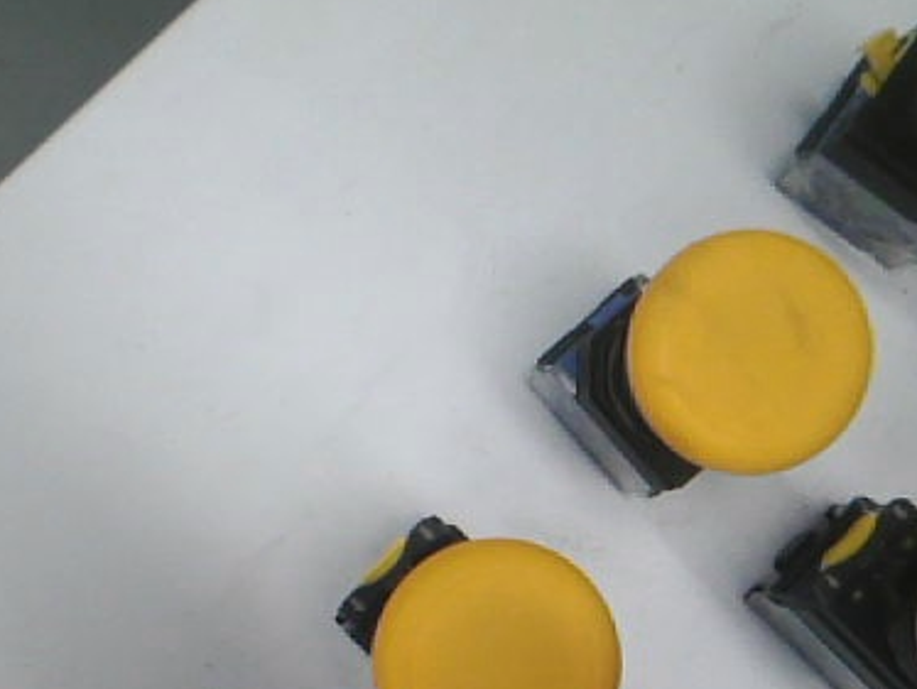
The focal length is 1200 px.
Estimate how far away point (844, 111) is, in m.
0.24
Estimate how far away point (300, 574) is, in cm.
25.5
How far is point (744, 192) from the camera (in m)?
0.26
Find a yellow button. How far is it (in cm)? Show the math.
Position in the image: (494, 653)
Opposite edges: (373, 664), (621, 664)
Size in pixels = 621 - 373 = 248 px
Actual size: about 3.8 cm
Depth = focal length * actual size / size in pixels = 1200 * 3.8 / 248 = 18.4 cm
